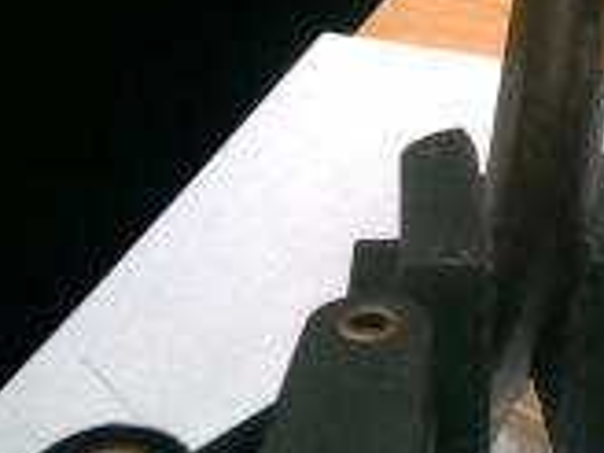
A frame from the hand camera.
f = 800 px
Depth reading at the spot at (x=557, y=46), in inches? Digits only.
2.6
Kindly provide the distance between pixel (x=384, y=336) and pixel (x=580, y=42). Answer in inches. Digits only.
1.2
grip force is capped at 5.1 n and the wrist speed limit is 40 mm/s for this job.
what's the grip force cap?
5.1 n
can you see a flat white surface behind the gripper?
yes, there's a flat white surface behind it.
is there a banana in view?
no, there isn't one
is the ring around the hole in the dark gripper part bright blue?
no, that ring is a brassy gold color.
